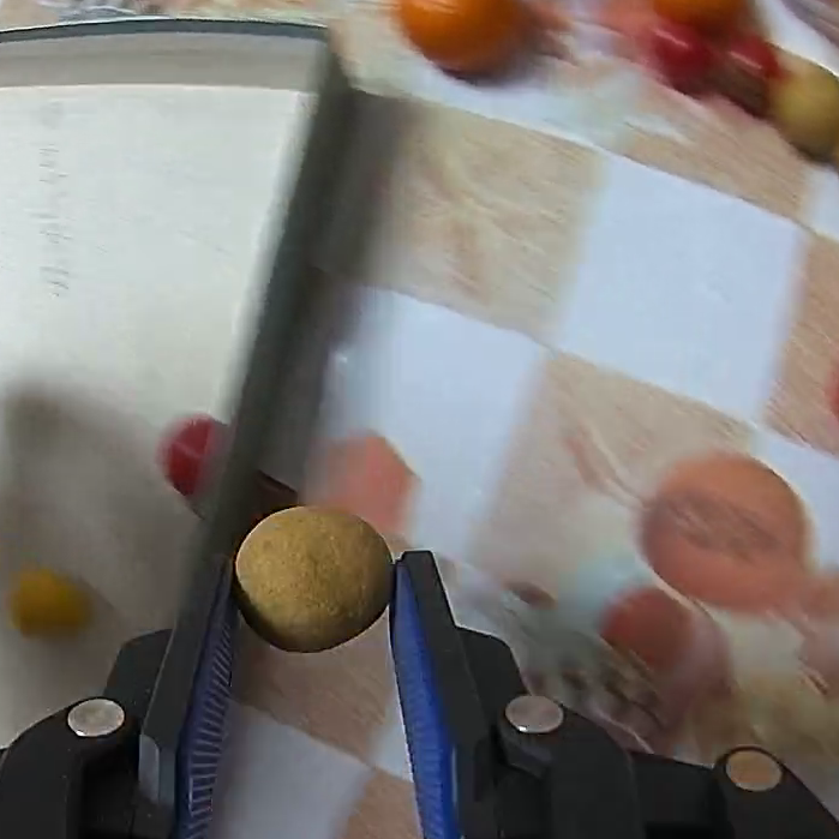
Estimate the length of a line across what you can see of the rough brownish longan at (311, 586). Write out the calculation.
Actual size ≈ 2.4 cm
Edges: (306, 654), (319, 507)
Size in the image = √((319 - 306)² + (654 - 507)²) = 148 px
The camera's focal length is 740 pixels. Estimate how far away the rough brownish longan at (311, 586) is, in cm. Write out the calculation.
Distance = focal length · actual size / size in the image = 740 · 2.4 / 148 = 12.0 cm
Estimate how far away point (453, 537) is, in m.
0.194
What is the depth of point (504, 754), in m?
0.073
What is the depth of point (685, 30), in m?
0.182
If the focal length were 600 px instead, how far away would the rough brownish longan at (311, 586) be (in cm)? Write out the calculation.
Distance = focal length · actual size / size in the image = 600 · 2.4 / 148 = 9.7 cm
